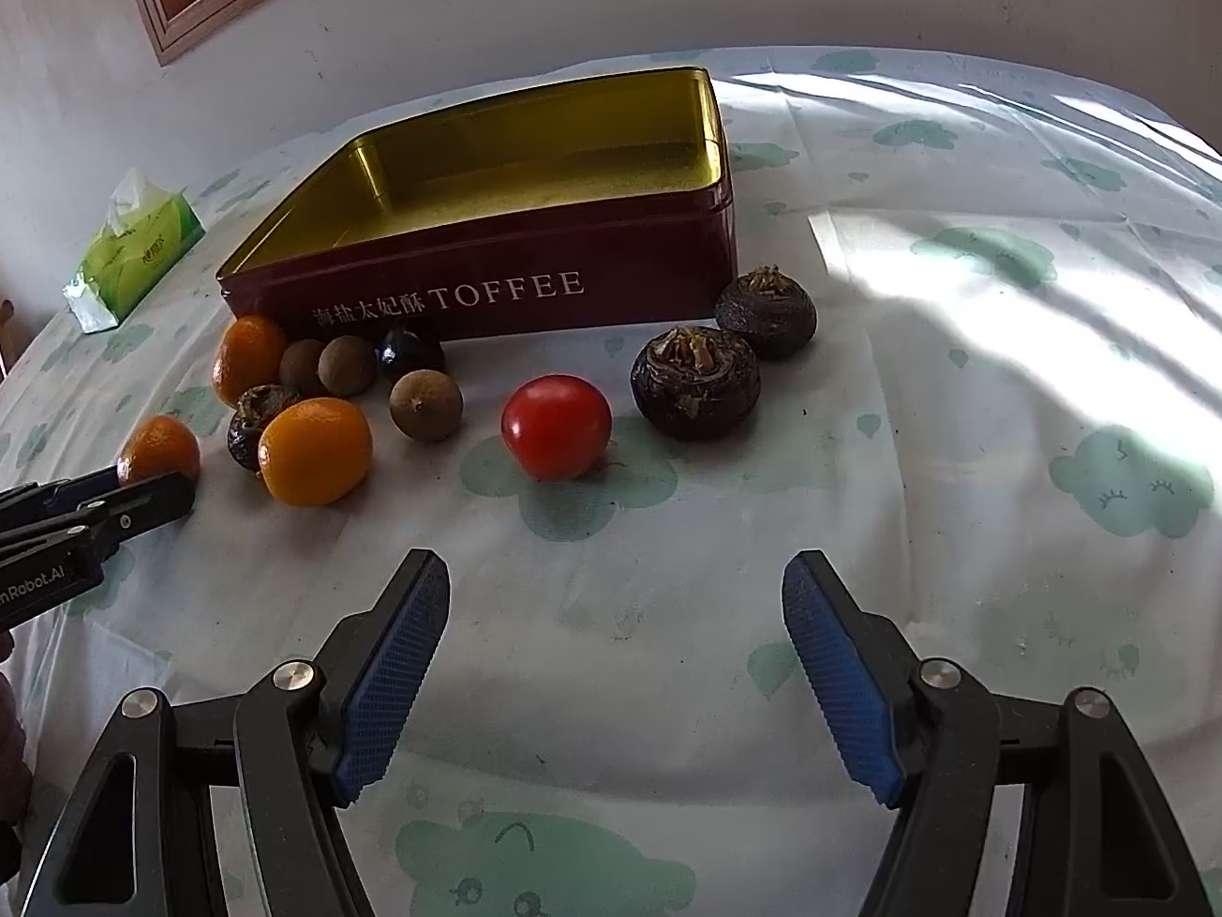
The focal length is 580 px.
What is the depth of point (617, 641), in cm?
13.2
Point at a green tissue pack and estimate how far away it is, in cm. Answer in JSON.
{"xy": [151, 226], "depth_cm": 37.3}
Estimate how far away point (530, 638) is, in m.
0.136
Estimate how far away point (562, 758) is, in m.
0.113
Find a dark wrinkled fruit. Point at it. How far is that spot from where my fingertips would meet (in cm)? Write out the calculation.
Where the fingertips would meet: at (617, 565), depth ≈ 12.9 cm
Dark wrinkled fruit: at (692, 378), depth ≈ 16.2 cm
Ahead = object depth − fingertip depth = 16.2 − 12.9 = 3.3 cm
Right of the fingertips ≈ 2.1 cm
Down from the fingertips ≈ -4.4 cm
Distance = √(ahead² + right² + down²) = √(3.3² + 2.1² + (-4.4)²) = 5.9 cm
